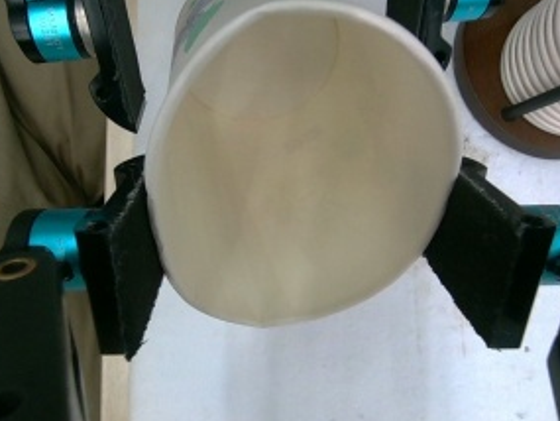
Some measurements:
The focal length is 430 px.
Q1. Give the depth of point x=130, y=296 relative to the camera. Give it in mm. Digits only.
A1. 78

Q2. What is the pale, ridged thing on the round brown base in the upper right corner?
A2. It looks like a coil of pale cord or a ridged white object sitting on a round brown base.

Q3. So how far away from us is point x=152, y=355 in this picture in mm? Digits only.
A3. 204

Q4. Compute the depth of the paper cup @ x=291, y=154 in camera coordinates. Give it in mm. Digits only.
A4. 140

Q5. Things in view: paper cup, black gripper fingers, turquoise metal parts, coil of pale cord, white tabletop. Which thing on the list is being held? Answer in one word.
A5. Cup.

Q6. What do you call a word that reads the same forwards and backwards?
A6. A word that reads the same in both directions is called a palindrome.

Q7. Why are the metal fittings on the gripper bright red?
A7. The fittings aren't red; they are a bright turquoise blue.

